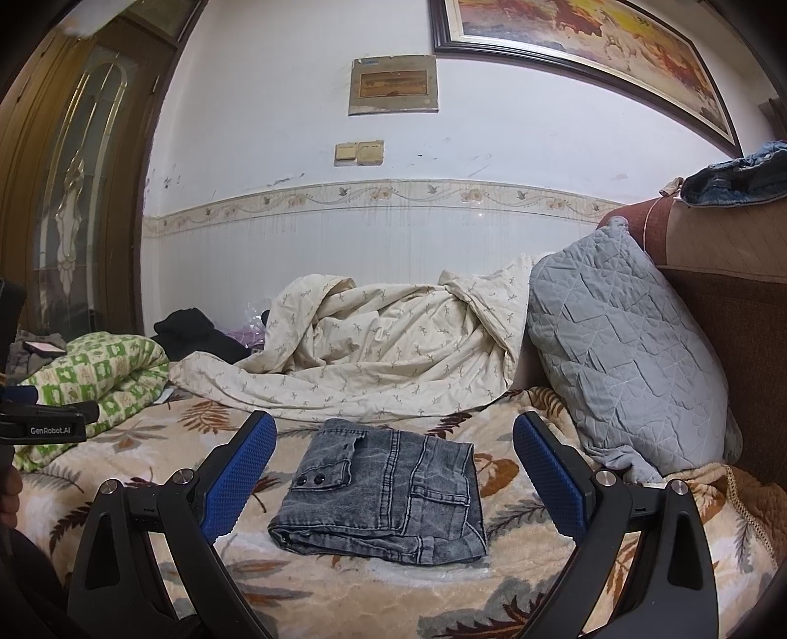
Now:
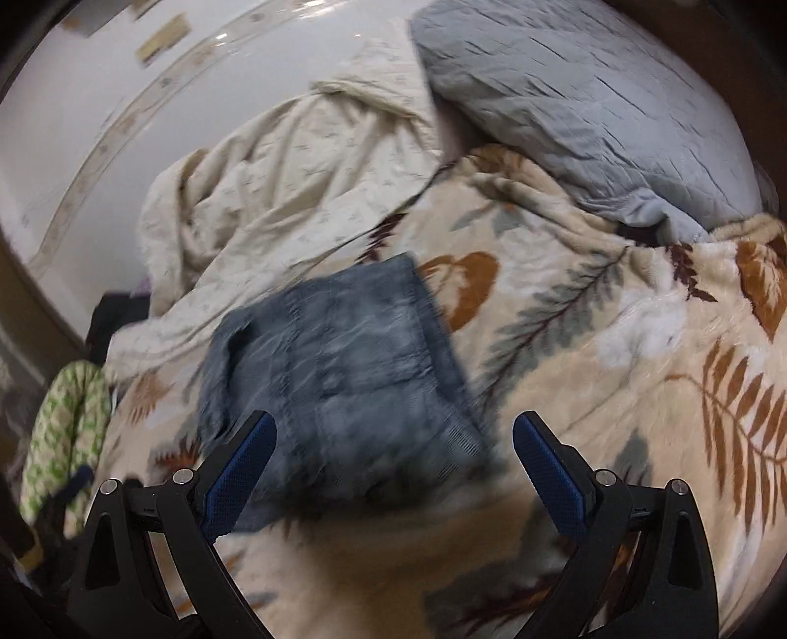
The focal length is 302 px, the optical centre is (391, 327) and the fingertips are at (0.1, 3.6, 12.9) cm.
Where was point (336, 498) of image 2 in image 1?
[394, 548]
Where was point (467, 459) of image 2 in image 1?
[474, 551]
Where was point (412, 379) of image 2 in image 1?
[458, 506]
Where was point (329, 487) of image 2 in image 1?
[393, 542]
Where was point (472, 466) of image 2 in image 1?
[471, 560]
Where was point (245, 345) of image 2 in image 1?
[360, 448]
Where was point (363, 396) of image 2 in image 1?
[431, 504]
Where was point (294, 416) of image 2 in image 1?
[391, 499]
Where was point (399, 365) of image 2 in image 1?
[455, 497]
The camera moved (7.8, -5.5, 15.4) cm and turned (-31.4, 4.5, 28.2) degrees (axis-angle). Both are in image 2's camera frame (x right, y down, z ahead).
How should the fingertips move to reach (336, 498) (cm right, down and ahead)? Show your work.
In image 1: (394, 548)
Lens distortion: too large to triangulate
Depth by eye ≈ 15.3 cm
Right of the camera ≈ -3.2 cm
Down from the camera ≈ 9.9 cm
From the fingertips = (right, down, depth) - fingertips = (-3.2, 9.9, 15.3) - (0.1, 3.6, 12.9) = (-3.3, 6.3, 2.4) cm
Is that point where the fingertips would close? no
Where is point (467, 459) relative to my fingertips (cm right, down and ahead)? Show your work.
In image 1: (474, 551)
Lens distortion: too large to triangulate
Depth by eye ≈ 14.2 cm
Right of the camera ≈ 4.0 cm
Down from the camera ≈ 6.8 cm
From the fingertips = (right, down, depth) - fingertips = (4.0, 6.8, 14.2) - (0.1, 3.6, 12.9) = (3.9, 3.2, 1.3) cm
Is that point where the fingertips would close? no
